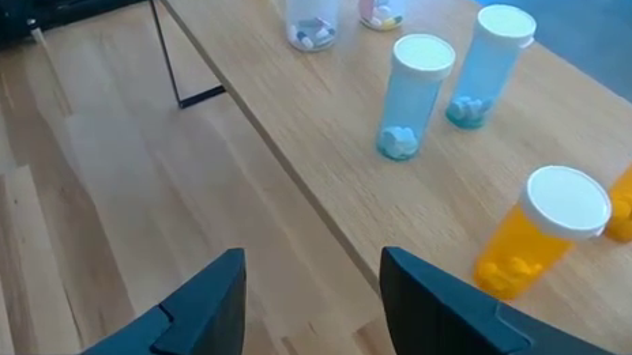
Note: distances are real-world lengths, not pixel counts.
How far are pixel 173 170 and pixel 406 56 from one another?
282 millimetres

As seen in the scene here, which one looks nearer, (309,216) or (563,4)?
(309,216)

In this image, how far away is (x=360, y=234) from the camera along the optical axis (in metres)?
0.211

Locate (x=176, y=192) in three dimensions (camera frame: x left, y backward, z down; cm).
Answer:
(12.9, -39.7, 1.4)

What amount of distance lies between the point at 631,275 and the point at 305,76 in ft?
0.644

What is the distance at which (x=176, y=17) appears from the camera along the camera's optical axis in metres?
0.322

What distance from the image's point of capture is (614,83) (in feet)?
5.913

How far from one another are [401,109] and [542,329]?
0.158 meters

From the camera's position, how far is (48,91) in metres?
0.472

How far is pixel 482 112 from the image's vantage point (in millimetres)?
251

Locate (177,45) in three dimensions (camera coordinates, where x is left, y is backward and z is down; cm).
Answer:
(17.0, -53.2, -16.2)

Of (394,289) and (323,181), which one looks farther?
(323,181)

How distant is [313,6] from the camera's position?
0.901 feet

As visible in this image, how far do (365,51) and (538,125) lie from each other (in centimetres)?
11.5

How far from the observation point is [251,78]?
0.278 m

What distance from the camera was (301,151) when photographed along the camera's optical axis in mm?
242

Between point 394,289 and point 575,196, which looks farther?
point 575,196

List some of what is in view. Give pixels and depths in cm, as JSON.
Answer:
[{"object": "orange bottles", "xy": [597, 218], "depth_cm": 14.7}]
